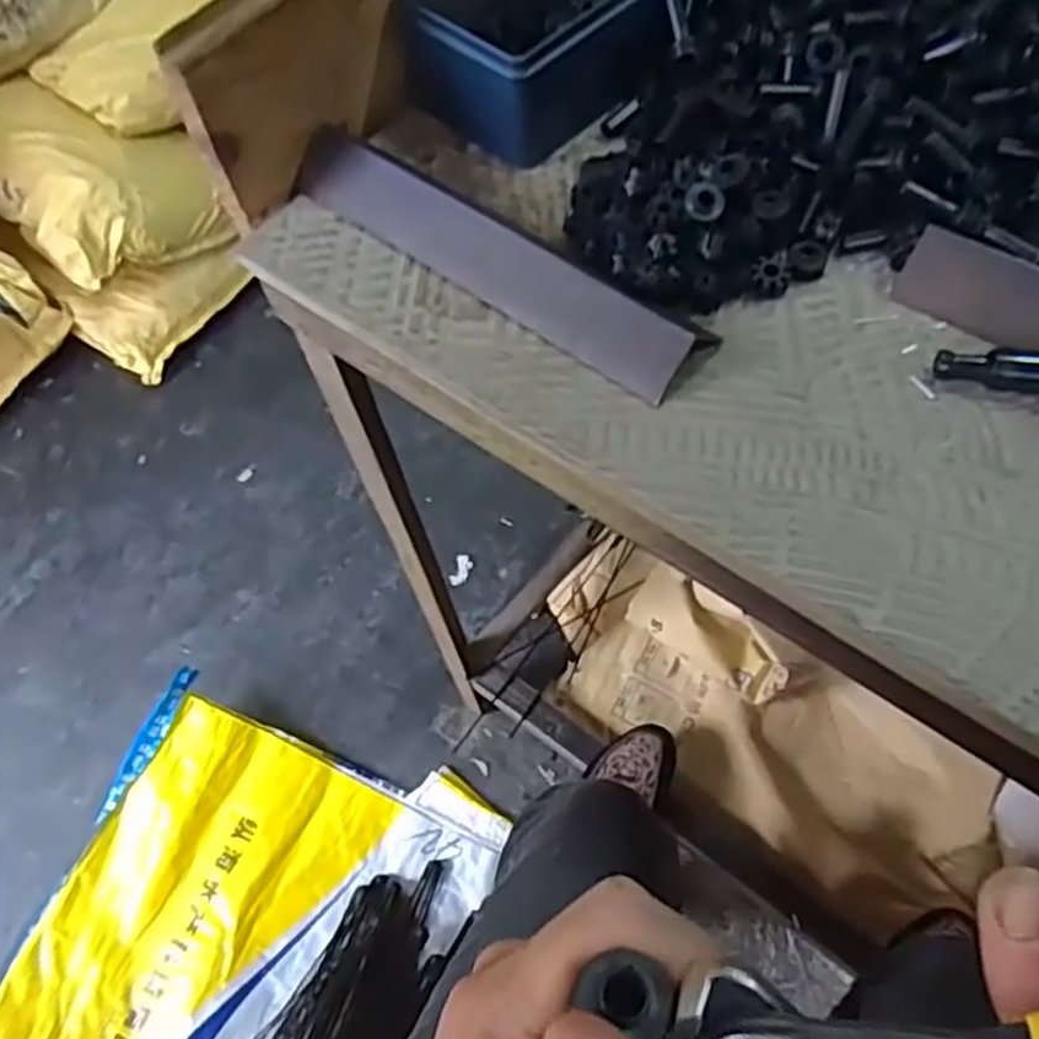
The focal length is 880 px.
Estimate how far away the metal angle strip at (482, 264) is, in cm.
42.8
